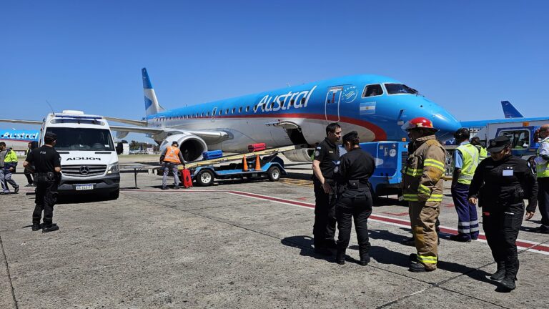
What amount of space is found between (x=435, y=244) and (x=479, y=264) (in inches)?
29.5

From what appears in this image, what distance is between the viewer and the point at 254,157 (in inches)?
585

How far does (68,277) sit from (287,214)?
4480mm

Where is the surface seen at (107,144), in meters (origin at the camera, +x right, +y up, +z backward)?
(-4.97, 0.29, -10.75)

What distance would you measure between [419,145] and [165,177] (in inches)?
388

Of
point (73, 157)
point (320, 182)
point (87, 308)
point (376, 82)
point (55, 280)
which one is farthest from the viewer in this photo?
point (376, 82)

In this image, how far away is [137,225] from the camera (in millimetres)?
6773

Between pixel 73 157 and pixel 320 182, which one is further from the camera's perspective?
pixel 73 157

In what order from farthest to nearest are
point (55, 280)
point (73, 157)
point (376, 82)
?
point (376, 82) → point (73, 157) → point (55, 280)

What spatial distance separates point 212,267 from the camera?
14.6ft

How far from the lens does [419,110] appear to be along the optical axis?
10812 mm

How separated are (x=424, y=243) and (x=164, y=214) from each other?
17.8ft

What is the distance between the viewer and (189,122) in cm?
2366

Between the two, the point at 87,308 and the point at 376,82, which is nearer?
the point at 87,308

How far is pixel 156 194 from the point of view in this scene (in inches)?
448

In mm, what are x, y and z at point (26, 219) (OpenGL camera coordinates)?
(-5130, -1351, -7461)

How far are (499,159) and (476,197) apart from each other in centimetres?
70

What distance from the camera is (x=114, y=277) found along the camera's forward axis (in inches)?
162

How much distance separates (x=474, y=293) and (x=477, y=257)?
4.53 feet

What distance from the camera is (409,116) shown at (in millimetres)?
10844

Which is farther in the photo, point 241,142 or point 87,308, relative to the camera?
point 241,142

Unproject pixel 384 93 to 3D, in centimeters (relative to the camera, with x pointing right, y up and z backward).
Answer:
(358, 198, -1170)

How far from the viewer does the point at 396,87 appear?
1177cm
